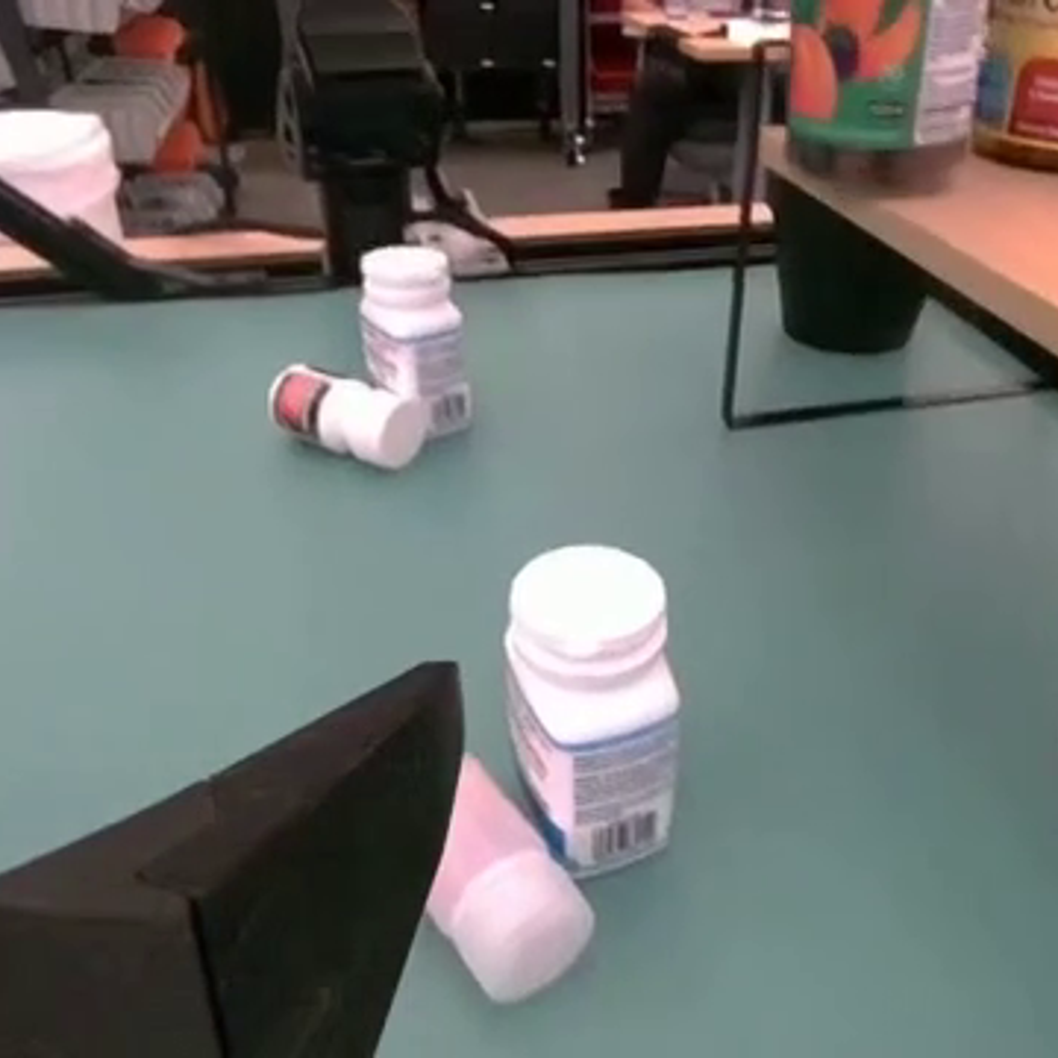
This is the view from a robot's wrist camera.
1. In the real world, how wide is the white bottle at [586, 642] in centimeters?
About 4.4 cm.
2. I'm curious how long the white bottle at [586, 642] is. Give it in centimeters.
It's 9.0 cm long.
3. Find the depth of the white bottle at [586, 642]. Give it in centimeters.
22.7 cm from the camera.
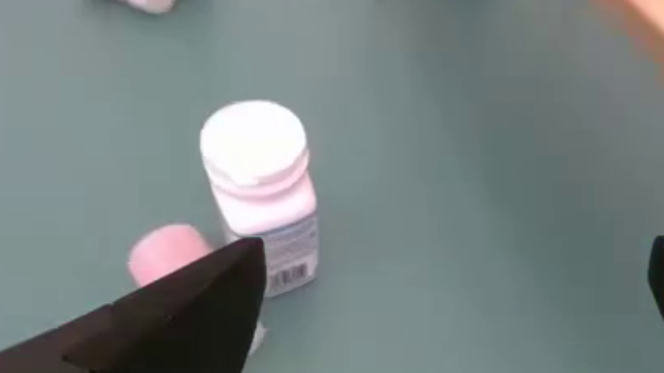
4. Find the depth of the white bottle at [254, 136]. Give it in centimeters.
20.6 cm from the camera.
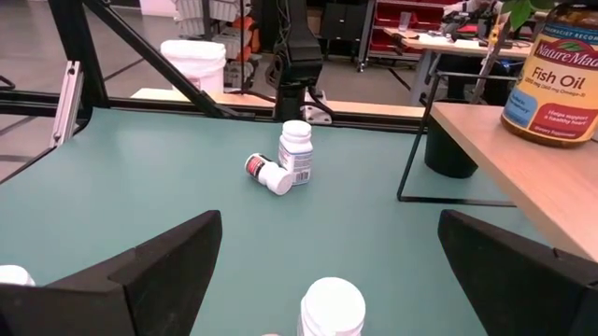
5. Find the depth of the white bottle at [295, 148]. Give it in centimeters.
40.4 cm from the camera.
